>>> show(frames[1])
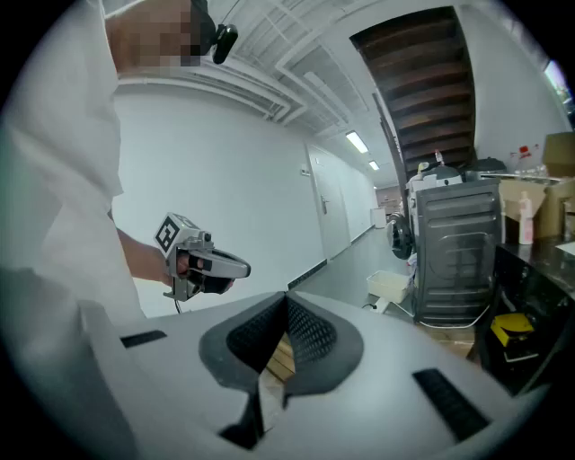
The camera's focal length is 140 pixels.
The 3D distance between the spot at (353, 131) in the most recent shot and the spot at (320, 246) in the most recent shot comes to 7.5 ft.
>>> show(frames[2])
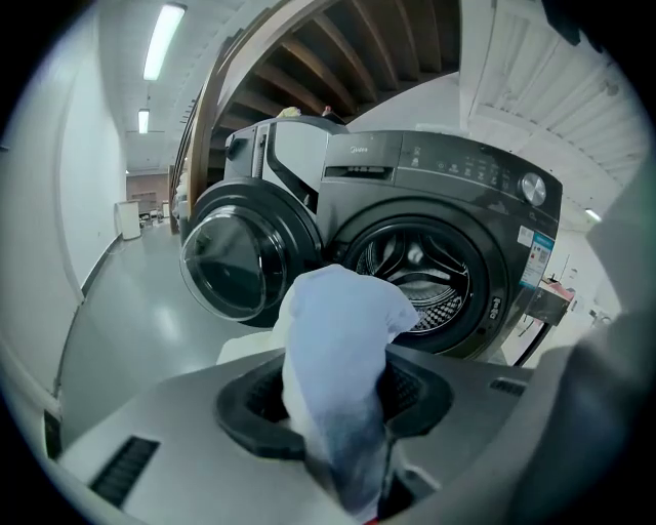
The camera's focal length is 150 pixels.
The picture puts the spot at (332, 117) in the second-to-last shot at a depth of 6.3 ft.
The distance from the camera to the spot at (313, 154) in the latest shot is 1.8 ft.
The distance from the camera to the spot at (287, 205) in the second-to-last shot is 5.6 ft.
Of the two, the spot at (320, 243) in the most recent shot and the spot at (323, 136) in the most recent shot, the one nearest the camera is the spot at (320, 243) in the most recent shot.
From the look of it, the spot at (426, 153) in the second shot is 0.8 ft from the camera.
